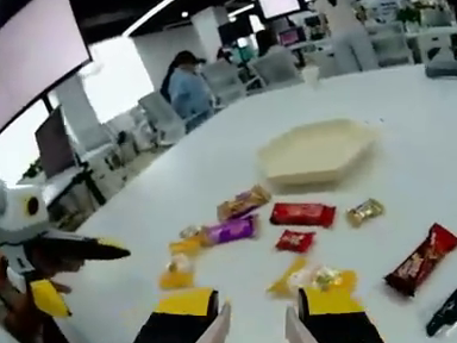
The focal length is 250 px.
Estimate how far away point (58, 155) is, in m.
0.716
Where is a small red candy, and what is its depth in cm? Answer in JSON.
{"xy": [293, 241], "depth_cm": 27.3}
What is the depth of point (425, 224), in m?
0.228
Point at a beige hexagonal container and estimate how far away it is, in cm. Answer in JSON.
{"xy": [317, 151], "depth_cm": 45.6}
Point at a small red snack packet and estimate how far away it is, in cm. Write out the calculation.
Pixel: (287, 213)
Endpoints: (273, 213), (335, 216)
Size in pixels = sqrt((335 - 273)^2 + (216 - 213)^2) = 62 px
Actual size: about 8.0 cm
Depth = focal length * actual size / size in pixels = 250 * 8.0 / 62 = 32.3 cm
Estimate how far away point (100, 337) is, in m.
0.226
